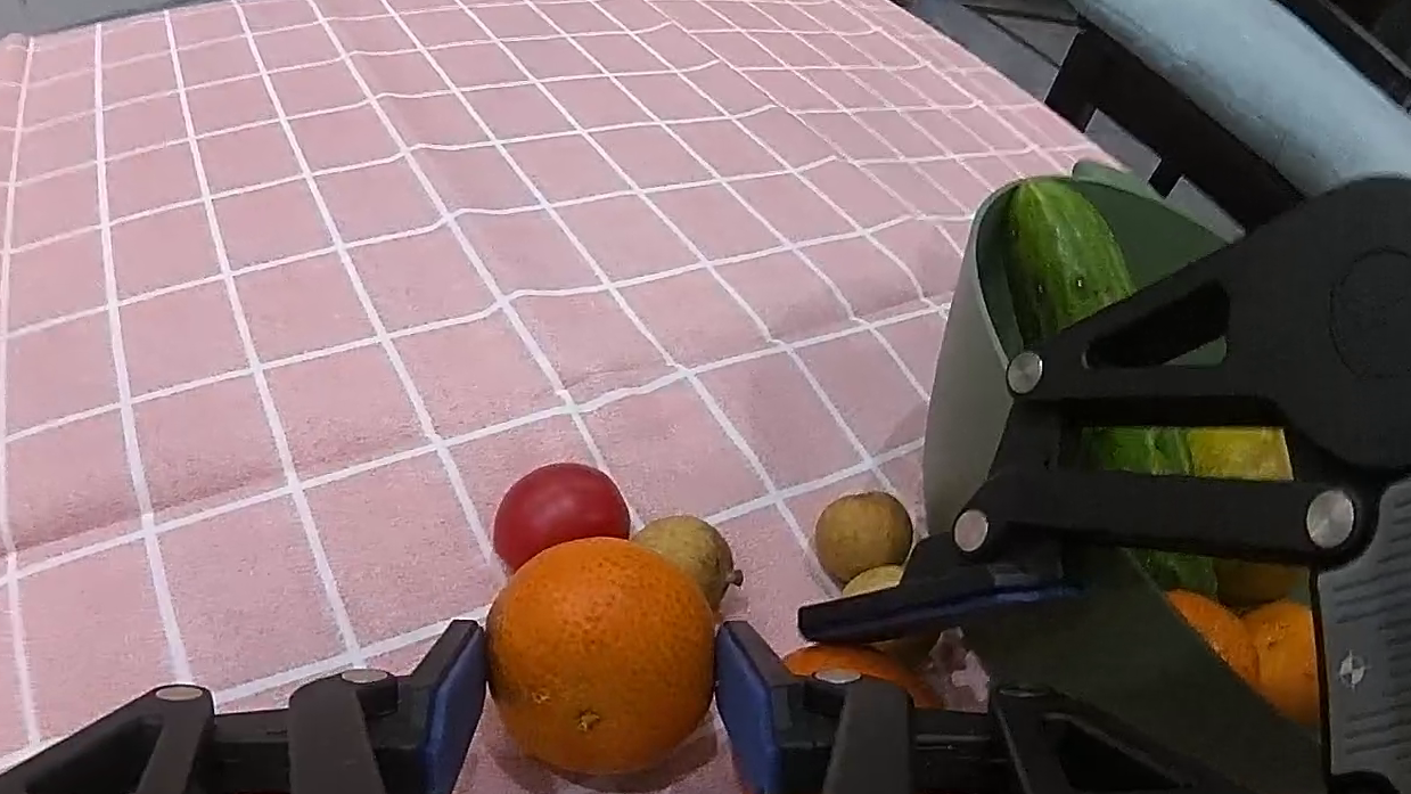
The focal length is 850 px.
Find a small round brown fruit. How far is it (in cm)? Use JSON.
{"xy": [867, 530], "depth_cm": 20.6}
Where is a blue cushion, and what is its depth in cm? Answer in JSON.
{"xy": [1228, 46], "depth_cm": 48.5}
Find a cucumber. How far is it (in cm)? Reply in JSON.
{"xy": [1069, 267], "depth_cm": 19.6}
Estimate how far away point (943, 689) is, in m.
0.200
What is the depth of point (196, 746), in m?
0.086
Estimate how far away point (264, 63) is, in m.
0.350
